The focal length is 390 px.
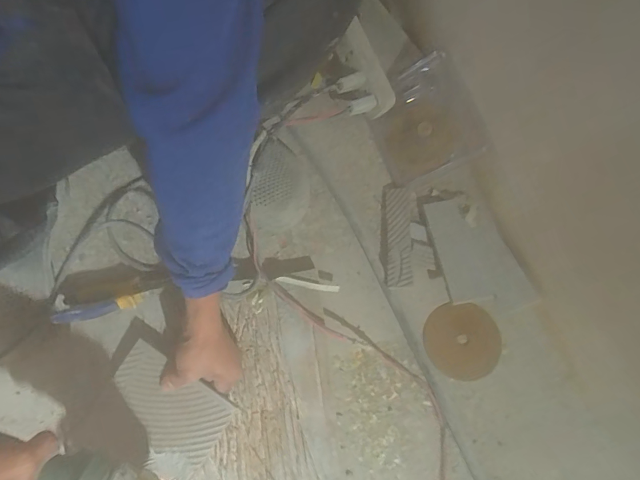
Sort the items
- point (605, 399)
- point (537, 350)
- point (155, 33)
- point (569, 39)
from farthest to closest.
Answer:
point (537, 350) → point (605, 399) → point (569, 39) → point (155, 33)

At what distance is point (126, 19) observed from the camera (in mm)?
250

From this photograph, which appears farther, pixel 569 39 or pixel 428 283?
pixel 428 283

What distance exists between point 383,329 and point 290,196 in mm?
223

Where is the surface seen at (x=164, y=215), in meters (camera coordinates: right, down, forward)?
(-0.144, -0.023, 0.358)

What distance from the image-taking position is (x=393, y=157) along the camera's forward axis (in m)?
0.602

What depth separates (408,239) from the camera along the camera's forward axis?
21.97 inches

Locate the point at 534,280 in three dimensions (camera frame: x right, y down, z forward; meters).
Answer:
(0.273, 0.052, 0.513)

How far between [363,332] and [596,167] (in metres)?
0.340

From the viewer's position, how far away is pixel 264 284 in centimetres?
52.7

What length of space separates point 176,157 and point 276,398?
1.067 feet

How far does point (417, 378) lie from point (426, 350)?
0.126ft

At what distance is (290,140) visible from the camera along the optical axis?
607 mm

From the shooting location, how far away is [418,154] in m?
0.581

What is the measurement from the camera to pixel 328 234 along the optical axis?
0.576 meters

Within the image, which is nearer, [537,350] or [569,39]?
[569,39]

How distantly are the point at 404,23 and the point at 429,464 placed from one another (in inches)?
24.89

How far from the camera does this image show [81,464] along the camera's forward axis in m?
0.363

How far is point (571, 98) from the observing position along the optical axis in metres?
0.291

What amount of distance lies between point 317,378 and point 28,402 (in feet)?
1.253

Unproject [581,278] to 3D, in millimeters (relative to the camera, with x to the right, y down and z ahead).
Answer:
(268, 40, 415)

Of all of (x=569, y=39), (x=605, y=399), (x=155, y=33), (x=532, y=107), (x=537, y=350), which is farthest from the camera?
(x=537, y=350)

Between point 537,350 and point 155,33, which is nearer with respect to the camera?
point 155,33
